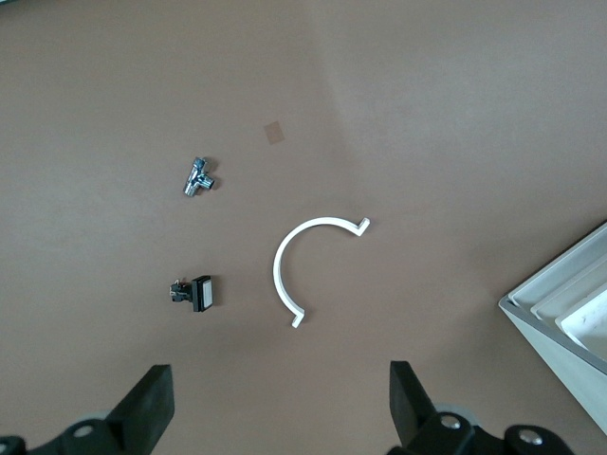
Query: Forward gap along the approach axis between gripper tips and the white curved strip at (x=327, y=220)?
Result: 39.3 cm.
Query: in my own camera frame should I move up or down so I'm pointing straight at the white curved strip at (x=327, y=220)
Result: Up.
Query: What lateral correction lines the TCP up with the white curved strip at (x=327, y=220)?
Result: Right 4.1 cm.
